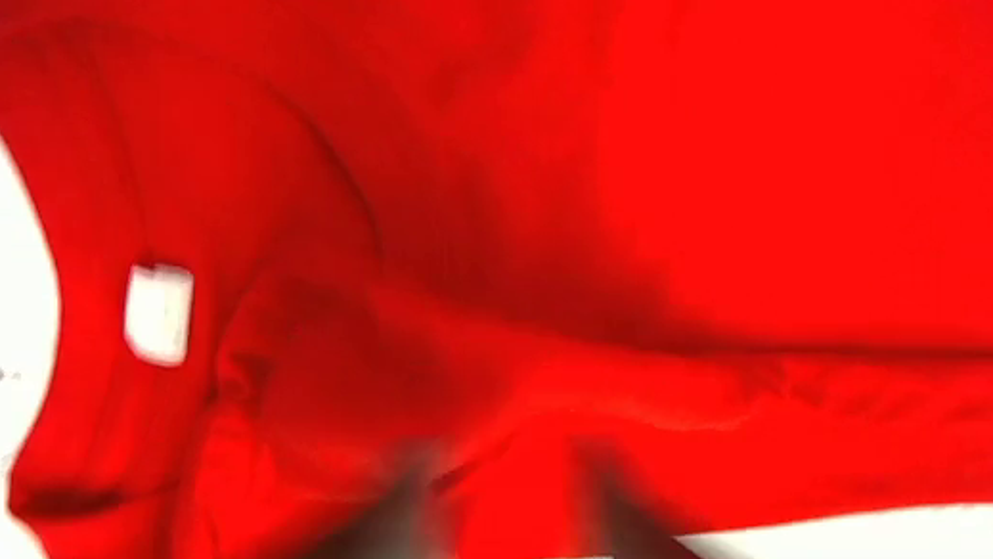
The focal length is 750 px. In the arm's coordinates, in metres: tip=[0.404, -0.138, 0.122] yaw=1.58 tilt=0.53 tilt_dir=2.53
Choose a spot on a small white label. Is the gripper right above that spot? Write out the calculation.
Small white label: pixel (159, 291)
Where the gripper would land: (400, 276)
Offset right in the picture ≈ -0.071 m
Offset up in the picture ≈ 0.004 m
Picture right, in the arm's axes = (cos(yaw), sin(yaw)) = (cos(1.58), sin(1.58)) = (-0.009, 1.000)
Picture up, in the arm's axes = (-sin(yaw), cos(yaw)) = (-1.000, -0.009)
Move = offset right × picture right + offset up × picture up = -0.071 × (-0.009, 1.000) + 0.004 × (-1.000, -0.009) = (-0.003, -0.071) m
New position = tip + move = (0.404, -0.138) + (-0.003, -0.071) = (0.401, -0.209) m
Distance to move = √((-0.003)² + (-0.071)²) = 0.071 m
Lined up (within 0.02 m)? 0.071 ≥ 0.02, so no
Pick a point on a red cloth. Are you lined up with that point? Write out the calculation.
Red cloth: pixel (720, 182)
Where the gripper would land: (400, 276)
Offset right in the picture ≈ 0.112 m
Offset up in the picture ≈ 0.021 m
Picture right, in the arm's axes = (cos(yaw), sin(yaw)) = (cos(1.58), sin(1.58)) = (-0.009, 1.000)
Picture up, in the arm's axes = (-sin(yaw), cos(yaw)) = (-1.000, -0.009)
Move = offset right × picture right + offset up × picture up = 0.112 × (-0.009, 1.000) + 0.021 × (-1.000, -0.009) = (-0.022, 0.112) m
New position = tip + move = (0.404, -0.138) + (-0.022, 0.112) = (0.382, -0.026) m
Distance to move = √((-0.022)² + 0.112²) = 0.114 m
Lined up (within 0.02 m)? 0.114 ≥ 0.02, so no
